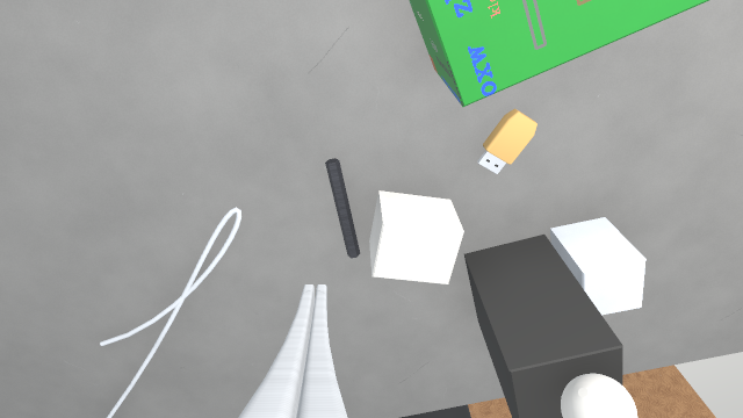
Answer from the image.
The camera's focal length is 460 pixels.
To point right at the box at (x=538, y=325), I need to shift 10.1 centimetres right and 8.6 centimetres down.
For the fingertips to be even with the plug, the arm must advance 14.8 centimetres.
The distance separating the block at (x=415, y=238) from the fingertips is 13.5 centimetres.
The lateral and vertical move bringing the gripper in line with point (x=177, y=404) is 13.6 centimetres left and 22.9 centimetres down.
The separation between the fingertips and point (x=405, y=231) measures 13.2 centimetres.
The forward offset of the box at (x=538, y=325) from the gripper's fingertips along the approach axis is 8.3 centimetres.
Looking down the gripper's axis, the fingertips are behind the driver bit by 14.8 centimetres.
